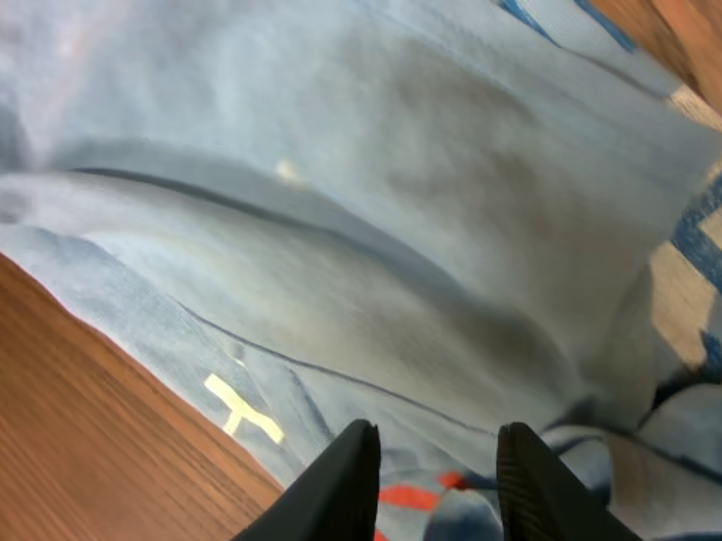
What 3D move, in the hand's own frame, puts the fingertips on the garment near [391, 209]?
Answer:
left by 1.1 cm / up by 3.3 cm / forward by 4.7 cm
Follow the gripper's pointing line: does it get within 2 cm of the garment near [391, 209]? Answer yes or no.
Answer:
no
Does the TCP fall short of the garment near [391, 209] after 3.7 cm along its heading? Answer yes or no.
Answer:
yes
